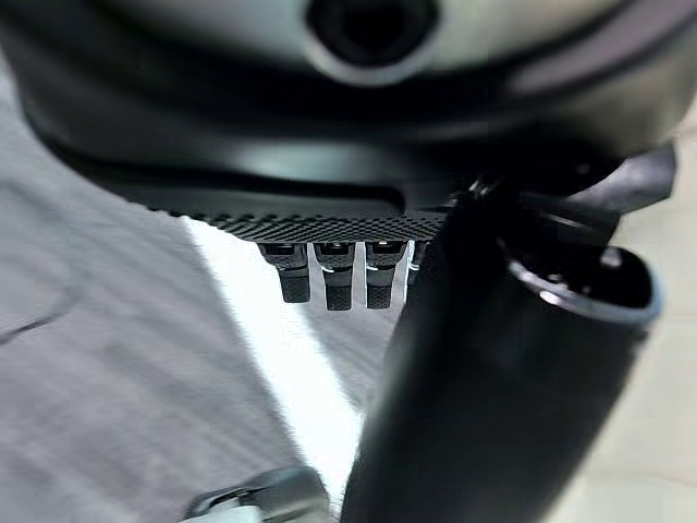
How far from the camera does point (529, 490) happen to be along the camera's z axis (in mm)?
68

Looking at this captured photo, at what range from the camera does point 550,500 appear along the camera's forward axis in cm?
7.0

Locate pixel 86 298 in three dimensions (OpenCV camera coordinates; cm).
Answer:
(-43.8, 3.8, 52.1)

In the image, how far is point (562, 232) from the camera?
0.062 m

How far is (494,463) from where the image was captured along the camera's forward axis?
0.067m

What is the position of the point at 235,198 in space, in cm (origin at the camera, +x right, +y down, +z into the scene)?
(-2.5, -1.5, 6.5)

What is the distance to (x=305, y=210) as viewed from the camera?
0.072 metres

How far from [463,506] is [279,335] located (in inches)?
21.19

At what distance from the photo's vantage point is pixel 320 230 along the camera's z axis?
0.288ft

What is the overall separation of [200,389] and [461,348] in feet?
1.839

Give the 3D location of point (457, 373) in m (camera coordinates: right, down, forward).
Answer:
(0.019, 0.020, 0.066)

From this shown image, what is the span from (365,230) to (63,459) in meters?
0.612

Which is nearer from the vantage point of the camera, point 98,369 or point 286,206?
point 286,206

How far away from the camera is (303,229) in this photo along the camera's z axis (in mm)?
86

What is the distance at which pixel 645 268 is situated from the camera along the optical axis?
0.062 metres

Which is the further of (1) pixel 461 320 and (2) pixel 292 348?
(2) pixel 292 348

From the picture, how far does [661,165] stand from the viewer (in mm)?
63

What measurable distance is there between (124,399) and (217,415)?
0.134 metres

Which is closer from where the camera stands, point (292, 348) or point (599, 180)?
point (599, 180)

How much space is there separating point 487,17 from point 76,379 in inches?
25.56
